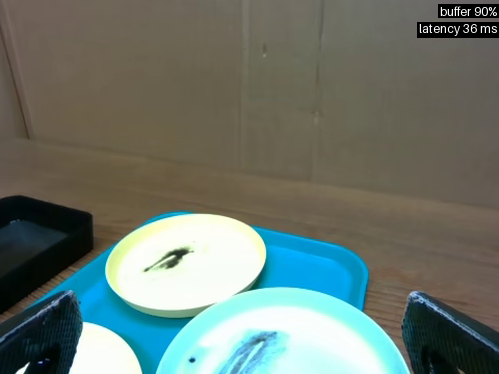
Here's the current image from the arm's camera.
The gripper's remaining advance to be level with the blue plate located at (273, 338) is 5.6 inches.
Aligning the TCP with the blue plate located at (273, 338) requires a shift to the right.
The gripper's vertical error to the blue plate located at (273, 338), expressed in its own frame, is 6.8 inches down.
